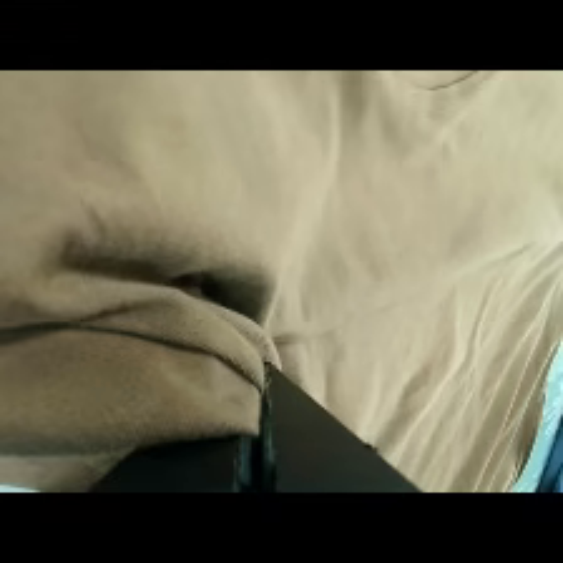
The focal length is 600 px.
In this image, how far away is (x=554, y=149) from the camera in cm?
37.3

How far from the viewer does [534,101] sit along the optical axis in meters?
0.329

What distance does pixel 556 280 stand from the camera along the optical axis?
47.7 cm

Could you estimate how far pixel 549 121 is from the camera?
353 mm

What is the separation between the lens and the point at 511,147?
13.04 inches

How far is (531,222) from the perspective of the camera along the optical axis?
38.5 cm

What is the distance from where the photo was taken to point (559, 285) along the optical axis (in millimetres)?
485

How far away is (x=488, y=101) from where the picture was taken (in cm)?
29.6
